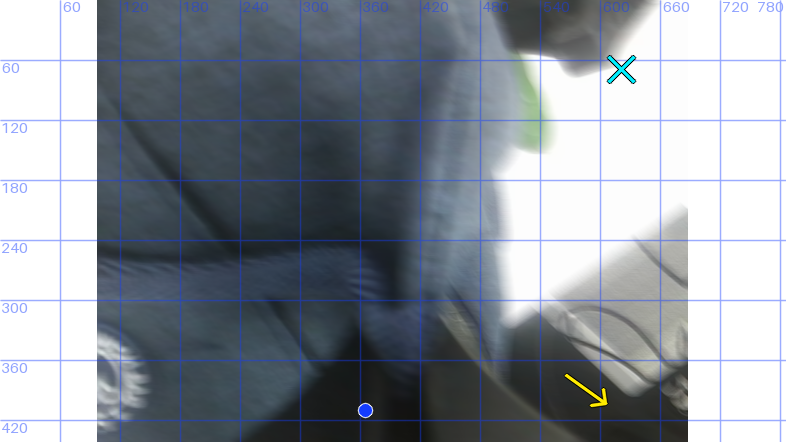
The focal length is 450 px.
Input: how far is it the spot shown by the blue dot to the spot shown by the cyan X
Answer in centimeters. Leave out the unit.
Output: 36.3
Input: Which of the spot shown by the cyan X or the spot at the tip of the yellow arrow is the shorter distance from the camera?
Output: spot shown by the cyan X
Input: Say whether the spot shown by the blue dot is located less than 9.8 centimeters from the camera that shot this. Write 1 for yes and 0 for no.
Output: 1
